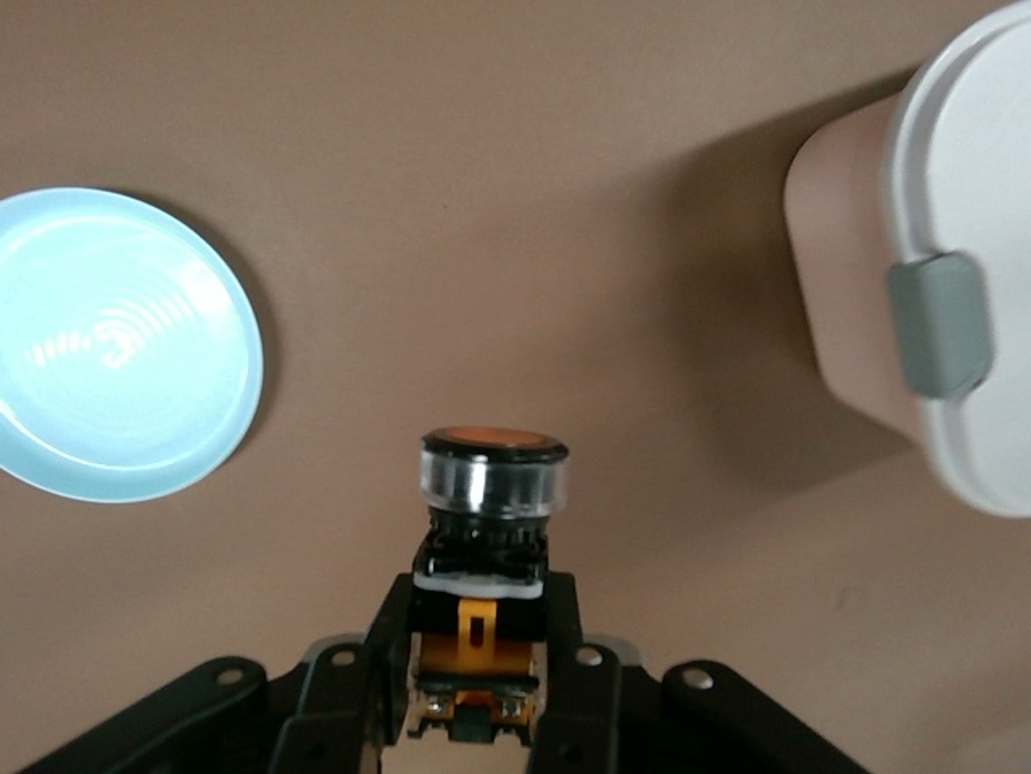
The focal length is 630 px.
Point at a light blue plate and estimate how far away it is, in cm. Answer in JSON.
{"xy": [131, 342], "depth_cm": 37.4}
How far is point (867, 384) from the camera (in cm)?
37.1
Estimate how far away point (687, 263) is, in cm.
41.2
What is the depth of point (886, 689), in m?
0.515
